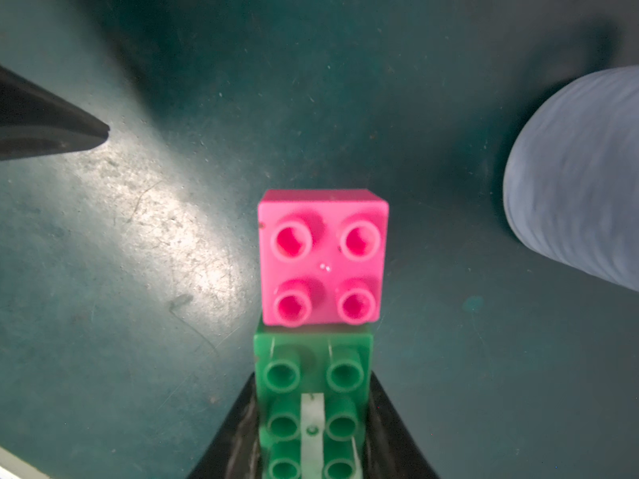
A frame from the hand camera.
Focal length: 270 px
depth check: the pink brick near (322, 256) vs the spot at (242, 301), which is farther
The spot at (242, 301).
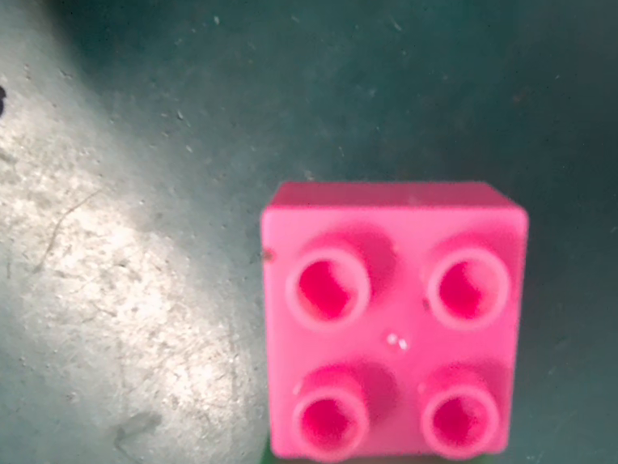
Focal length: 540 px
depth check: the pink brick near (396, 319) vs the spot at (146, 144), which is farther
The spot at (146, 144).
